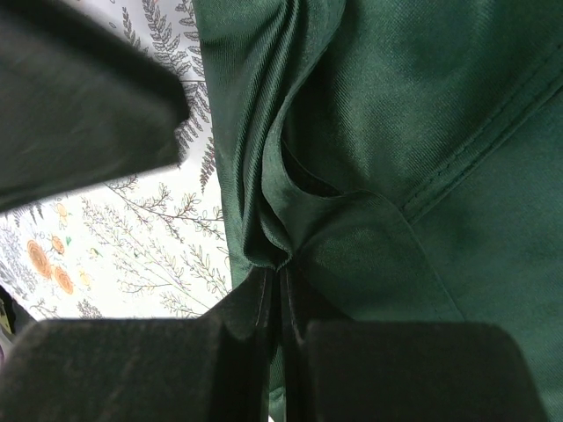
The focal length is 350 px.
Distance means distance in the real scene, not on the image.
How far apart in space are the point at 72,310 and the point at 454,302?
0.333 metres

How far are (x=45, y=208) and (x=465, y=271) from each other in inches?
11.97

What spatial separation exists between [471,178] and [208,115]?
0.107 m

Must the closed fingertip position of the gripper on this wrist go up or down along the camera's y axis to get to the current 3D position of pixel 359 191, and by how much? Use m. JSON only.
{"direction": "up", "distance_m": 0.027}

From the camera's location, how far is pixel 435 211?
11.1 centimetres

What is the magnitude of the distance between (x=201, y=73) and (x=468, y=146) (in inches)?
4.25

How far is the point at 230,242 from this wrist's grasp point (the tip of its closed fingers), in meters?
0.028

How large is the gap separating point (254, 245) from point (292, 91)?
0.056 metres

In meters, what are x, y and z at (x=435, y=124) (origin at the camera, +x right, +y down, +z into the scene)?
(0.046, -0.027, 0.103)

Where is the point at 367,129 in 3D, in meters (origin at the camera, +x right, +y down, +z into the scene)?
(0.028, -0.028, 0.113)

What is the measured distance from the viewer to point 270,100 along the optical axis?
116mm

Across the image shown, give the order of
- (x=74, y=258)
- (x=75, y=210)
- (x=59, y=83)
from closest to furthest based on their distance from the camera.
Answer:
(x=59, y=83) < (x=75, y=210) < (x=74, y=258)

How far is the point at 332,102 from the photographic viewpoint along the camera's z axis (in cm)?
11.6

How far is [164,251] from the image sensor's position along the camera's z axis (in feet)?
0.678

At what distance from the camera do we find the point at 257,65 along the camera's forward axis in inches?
4.57

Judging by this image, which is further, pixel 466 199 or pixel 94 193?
pixel 94 193

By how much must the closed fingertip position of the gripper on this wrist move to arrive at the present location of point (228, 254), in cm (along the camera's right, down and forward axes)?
(-2.6, 0.1, 2.7)

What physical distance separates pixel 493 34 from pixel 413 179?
0.145 ft

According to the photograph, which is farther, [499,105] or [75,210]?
[75,210]

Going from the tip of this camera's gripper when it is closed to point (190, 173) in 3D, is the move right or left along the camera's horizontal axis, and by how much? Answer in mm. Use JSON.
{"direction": "left", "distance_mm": 44}

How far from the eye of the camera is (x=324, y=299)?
0.305ft

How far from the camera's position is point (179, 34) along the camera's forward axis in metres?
0.146

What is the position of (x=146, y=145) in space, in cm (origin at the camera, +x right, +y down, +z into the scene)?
(-2.9, -1.5, 7.3)

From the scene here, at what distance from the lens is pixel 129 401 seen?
0.098ft

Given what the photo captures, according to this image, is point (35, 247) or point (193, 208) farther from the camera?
point (35, 247)

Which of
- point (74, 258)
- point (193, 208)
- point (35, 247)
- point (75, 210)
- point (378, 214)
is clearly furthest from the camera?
point (35, 247)

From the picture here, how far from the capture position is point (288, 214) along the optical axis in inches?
5.03
